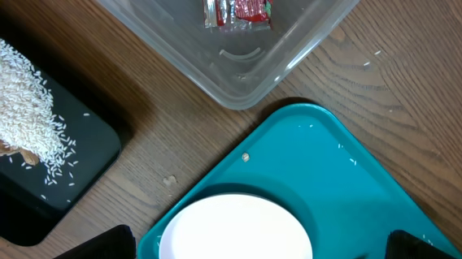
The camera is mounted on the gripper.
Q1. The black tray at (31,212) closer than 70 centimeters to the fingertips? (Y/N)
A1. Y

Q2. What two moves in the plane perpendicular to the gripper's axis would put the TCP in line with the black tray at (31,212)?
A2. left: 27.7 centimeters; down: 13.8 centimeters

